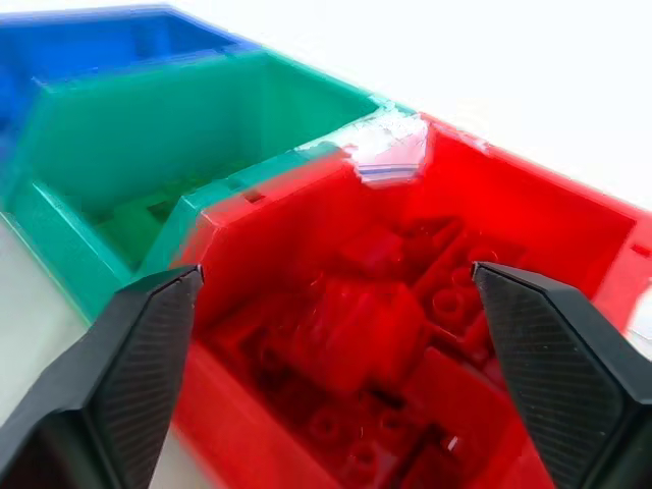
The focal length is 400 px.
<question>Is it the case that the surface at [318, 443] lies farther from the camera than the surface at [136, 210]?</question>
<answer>no</answer>
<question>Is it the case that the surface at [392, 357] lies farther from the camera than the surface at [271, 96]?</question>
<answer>no</answer>
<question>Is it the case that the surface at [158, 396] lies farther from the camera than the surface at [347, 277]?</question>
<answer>no</answer>
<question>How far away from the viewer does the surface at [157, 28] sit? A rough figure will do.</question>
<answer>12in</answer>
